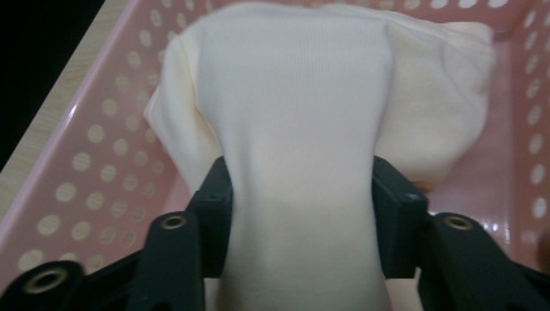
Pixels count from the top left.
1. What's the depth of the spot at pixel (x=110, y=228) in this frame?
About 6.0 in.
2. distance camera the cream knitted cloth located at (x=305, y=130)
About 3.3 in.
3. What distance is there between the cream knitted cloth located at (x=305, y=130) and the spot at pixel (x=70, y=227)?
About 4.8 in.
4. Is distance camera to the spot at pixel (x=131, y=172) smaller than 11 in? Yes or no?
Yes.
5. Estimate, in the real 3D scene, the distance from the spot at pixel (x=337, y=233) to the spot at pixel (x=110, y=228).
About 5.1 in.
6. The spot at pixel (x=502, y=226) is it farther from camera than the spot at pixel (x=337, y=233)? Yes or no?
Yes.
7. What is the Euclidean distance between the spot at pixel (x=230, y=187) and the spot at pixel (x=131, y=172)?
About 4.1 in.
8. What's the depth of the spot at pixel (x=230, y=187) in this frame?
About 3.1 in.
